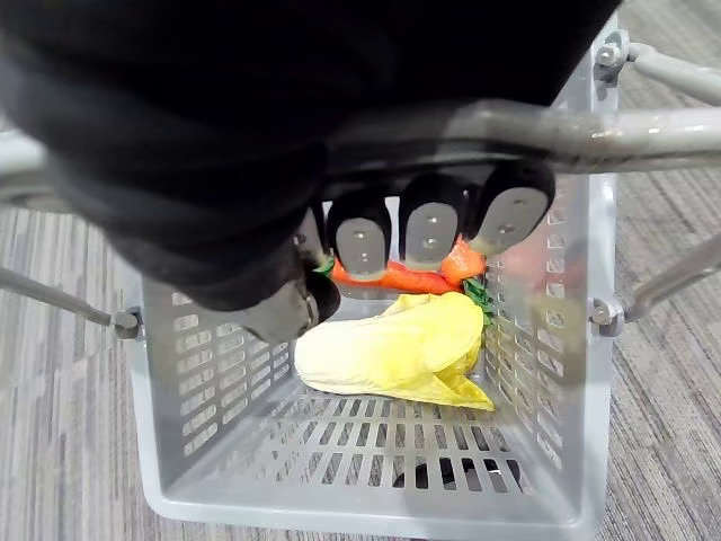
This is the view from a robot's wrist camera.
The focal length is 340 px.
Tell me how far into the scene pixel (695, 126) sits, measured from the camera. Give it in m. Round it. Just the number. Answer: 0.07
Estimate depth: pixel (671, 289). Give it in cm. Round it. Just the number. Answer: 14
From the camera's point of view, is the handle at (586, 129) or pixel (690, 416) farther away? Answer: pixel (690, 416)
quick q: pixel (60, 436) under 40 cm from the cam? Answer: No.
